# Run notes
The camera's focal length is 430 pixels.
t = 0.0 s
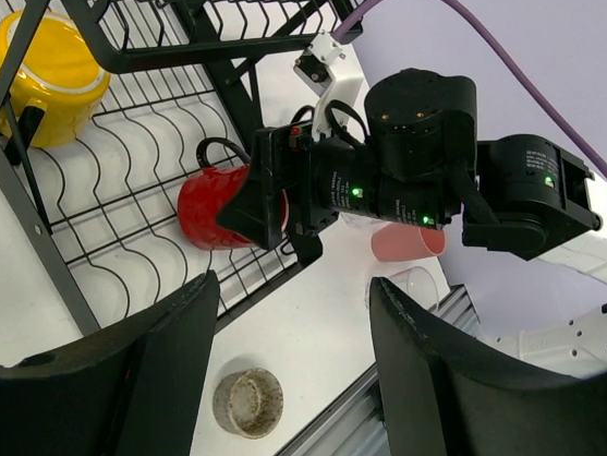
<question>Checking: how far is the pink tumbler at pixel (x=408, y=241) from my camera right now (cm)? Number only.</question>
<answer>67.3</answer>
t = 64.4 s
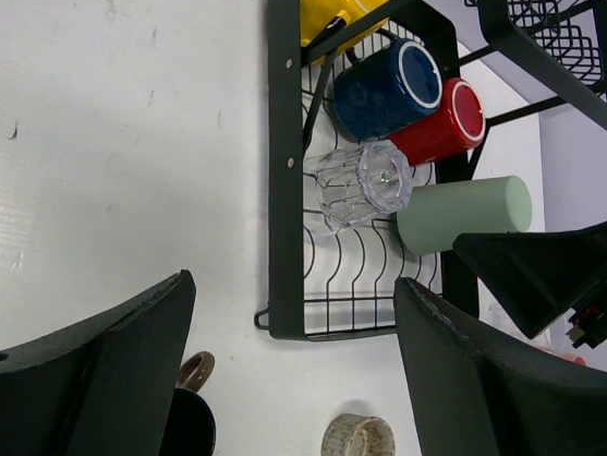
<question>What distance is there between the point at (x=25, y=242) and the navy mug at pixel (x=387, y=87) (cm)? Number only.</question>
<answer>33.6</answer>
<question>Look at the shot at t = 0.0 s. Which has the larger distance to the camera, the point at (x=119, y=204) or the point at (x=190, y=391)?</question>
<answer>point at (x=119, y=204)</answer>
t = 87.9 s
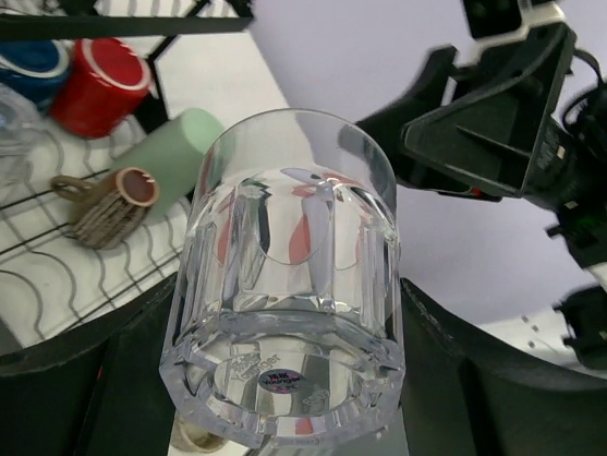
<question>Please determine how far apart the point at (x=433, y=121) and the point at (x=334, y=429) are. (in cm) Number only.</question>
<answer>15.6</answer>
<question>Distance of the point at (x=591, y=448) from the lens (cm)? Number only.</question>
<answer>4.4</answer>
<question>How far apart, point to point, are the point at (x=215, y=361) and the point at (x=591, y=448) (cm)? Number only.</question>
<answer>7.7</answer>
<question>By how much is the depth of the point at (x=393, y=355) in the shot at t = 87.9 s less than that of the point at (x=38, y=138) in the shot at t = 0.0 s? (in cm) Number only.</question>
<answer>26.8</answer>
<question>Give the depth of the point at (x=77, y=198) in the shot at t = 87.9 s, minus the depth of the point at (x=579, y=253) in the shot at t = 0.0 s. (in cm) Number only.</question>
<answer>12.2</answer>
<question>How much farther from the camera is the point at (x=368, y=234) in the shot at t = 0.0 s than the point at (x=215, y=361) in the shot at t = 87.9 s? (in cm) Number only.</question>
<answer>63.8</answer>
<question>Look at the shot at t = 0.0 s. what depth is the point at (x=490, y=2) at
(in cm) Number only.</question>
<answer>72.8</answer>
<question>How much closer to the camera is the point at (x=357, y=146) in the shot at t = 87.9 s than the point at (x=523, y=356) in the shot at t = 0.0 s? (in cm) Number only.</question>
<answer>36.6</answer>
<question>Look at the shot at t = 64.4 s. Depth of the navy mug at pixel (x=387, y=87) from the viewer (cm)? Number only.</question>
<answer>42.0</answer>
